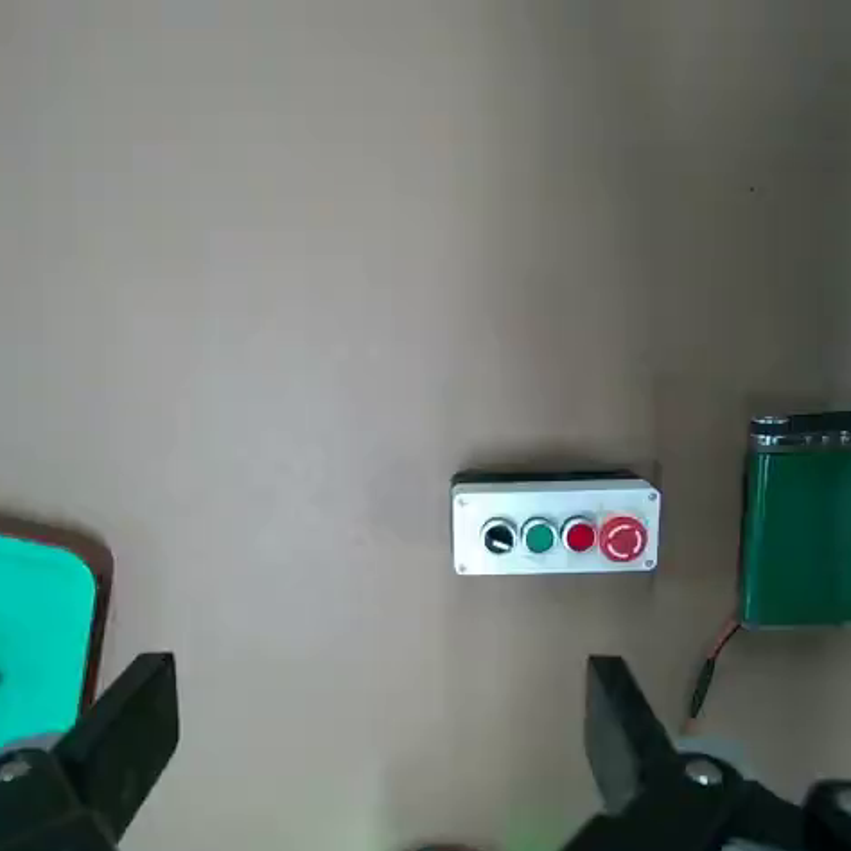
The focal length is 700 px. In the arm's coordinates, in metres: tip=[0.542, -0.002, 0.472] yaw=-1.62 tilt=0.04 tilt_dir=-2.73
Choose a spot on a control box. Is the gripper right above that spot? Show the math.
Control box: at (593, 525)
Spot straight below the gripper: (412, 409)
Offset right in the image ≈ 0.147 m
Offset up in the image ≈ -0.087 m
Image right, in the arm's axes = (cos(yaw), sin(yaw)) = (cos(-1.62), sin(-1.62)) = (-0.049, -0.999)
Image up, in the arm's axes = (-sin(yaw), cos(yaw)) = (0.999, -0.049)
Move = offset right × image right + offset up × image up = 0.147 × (-0.049, -0.999) + (-0.087) × (0.999, -0.049) = (-0.094, -0.143) m
Target = tip + move = (0.542, -0.002) + (-0.094, -0.143) = (0.448, -0.145) m
Length of the move = √((-0.094)² + (-0.143)²) = 0.171 m
Lined up (within 0.02 m)? 0.171 ≥ 0.02, so no
